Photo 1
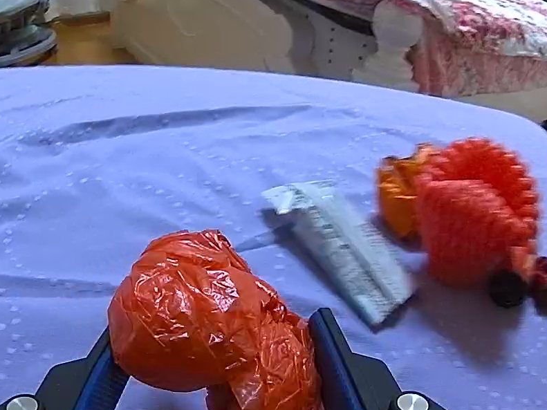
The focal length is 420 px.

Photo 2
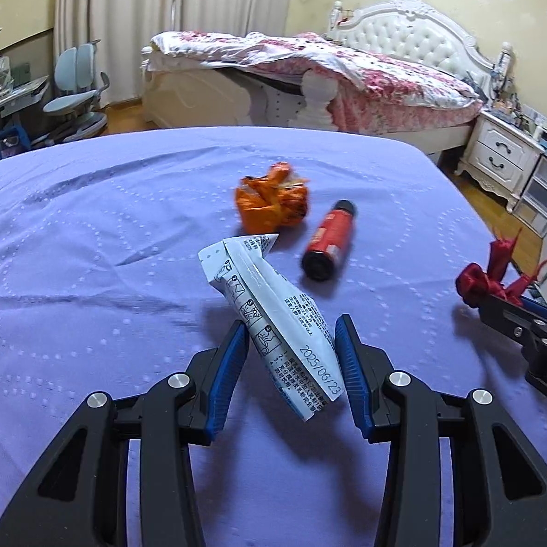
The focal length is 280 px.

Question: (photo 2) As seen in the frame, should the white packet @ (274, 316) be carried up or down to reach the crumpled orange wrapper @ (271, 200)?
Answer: up

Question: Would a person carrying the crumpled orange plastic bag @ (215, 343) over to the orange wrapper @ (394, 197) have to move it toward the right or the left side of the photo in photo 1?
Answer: right

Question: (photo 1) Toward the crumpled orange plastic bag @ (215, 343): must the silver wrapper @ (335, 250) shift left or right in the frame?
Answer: left

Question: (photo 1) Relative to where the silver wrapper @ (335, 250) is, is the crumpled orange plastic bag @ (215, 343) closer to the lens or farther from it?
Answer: closer

